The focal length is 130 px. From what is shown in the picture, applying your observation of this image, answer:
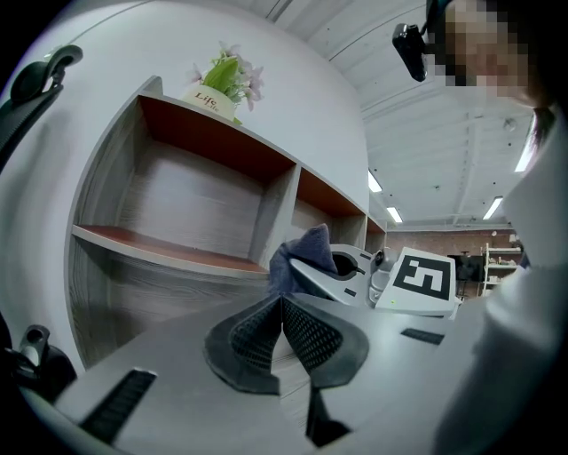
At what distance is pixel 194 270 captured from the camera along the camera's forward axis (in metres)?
0.145

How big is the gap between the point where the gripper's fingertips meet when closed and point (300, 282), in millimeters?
70

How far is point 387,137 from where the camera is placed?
1.358 metres

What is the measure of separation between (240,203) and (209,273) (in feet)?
0.649

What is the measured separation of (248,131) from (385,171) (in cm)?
284.7

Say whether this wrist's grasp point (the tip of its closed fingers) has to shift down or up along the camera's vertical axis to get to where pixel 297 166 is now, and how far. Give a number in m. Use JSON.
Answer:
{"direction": "up", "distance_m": 0.171}

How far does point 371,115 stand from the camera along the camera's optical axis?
118.8 centimetres

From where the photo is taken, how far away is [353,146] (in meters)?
0.638

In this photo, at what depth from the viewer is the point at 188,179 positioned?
24.9 cm

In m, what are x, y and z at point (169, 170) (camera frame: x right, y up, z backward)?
(-0.240, 0.124, -0.224)

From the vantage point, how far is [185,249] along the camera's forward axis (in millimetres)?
216

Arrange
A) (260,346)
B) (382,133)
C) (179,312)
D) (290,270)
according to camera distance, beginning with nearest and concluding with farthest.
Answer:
(260,346)
(290,270)
(179,312)
(382,133)

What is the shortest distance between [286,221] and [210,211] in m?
0.174

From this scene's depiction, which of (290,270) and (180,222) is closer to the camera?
(290,270)

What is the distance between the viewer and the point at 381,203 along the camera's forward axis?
3.011 m

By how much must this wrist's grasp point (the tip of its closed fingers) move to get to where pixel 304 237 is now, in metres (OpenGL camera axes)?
(0.023, 0.041, -0.065)

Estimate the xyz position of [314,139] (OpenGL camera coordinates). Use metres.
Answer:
(0.127, 0.338, -0.452)

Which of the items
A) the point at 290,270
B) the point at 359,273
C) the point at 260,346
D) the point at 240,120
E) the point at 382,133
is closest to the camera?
the point at 260,346

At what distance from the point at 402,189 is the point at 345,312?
351.8 centimetres

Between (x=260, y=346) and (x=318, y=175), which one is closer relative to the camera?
(x=260, y=346)

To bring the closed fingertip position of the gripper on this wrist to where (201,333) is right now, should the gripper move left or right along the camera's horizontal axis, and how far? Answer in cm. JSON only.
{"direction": "left", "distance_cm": 4.6}

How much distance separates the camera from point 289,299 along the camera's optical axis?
0.313 feet

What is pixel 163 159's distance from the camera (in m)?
0.215

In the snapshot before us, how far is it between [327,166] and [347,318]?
53.9 cm

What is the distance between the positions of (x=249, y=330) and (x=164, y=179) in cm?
31.9

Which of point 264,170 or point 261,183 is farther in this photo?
point 261,183

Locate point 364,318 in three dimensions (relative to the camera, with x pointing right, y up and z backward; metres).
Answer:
(0.046, -0.050, -0.059)
